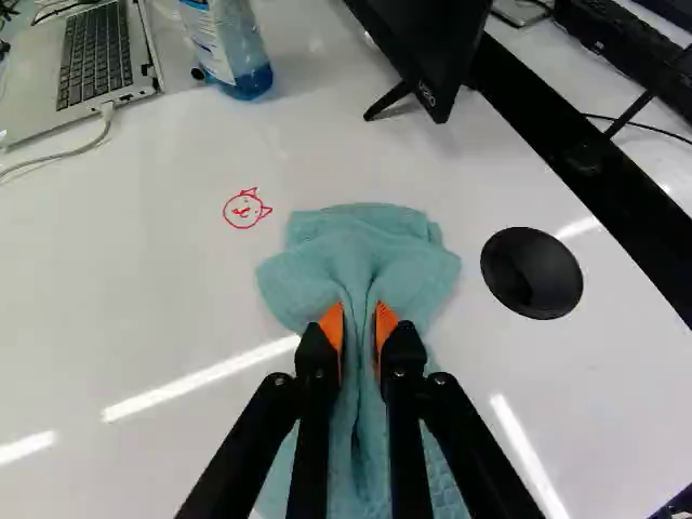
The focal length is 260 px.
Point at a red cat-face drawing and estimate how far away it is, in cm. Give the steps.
Position in the image: (247, 209)
Edges: (228, 223), (259, 198)
Apparent span = √((259 − 228)² + (223 − 198)²) = 40 px
Physical span ≈ 4.0 cm
Depth = focal length × physical span / apparent span = 260 × 4.0 / 40 = 26.0 cm
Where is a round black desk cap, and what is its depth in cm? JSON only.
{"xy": [531, 273], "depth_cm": 23.2}
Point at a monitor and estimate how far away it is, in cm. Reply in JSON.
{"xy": [427, 49], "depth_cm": 22.5}
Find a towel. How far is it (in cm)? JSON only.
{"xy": [362, 251], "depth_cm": 22.1}
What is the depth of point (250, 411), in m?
0.109
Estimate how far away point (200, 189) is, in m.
0.274
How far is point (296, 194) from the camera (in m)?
0.271
